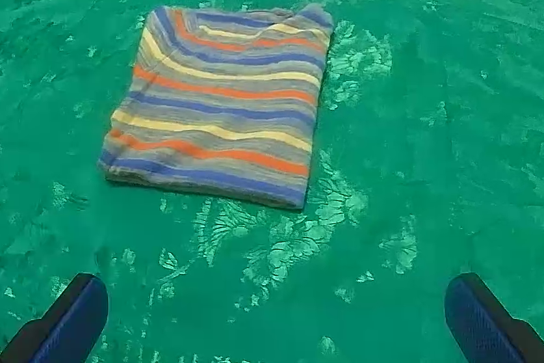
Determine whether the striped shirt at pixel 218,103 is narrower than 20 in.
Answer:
yes
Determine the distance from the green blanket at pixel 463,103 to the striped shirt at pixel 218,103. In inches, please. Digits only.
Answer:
10.6
